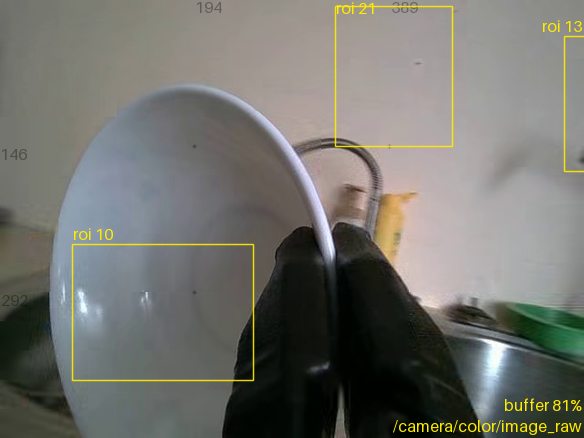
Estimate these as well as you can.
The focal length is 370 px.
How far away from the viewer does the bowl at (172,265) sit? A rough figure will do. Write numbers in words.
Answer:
six inches
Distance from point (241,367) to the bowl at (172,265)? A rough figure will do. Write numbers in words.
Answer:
four inches
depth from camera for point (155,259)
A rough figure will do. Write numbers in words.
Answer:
six inches
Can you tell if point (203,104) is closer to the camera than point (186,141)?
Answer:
yes
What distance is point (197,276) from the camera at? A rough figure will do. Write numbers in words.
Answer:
six inches
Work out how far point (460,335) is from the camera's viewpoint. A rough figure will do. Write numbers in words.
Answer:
twenty-three inches
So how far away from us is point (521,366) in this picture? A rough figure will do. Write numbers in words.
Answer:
twenty-one inches
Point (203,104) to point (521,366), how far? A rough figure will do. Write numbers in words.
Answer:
twenty-four inches
